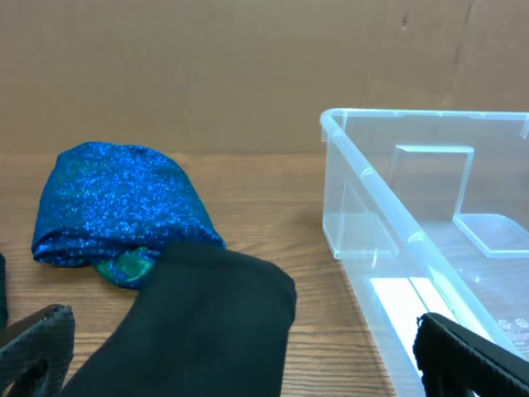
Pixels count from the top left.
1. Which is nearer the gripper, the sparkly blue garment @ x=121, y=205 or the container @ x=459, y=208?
the sparkly blue garment
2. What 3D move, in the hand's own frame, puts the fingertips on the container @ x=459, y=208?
right by 266 mm / down by 132 mm / forward by 320 mm
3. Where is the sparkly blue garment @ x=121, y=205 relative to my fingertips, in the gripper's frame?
left by 120 mm / down by 89 mm / forward by 243 mm
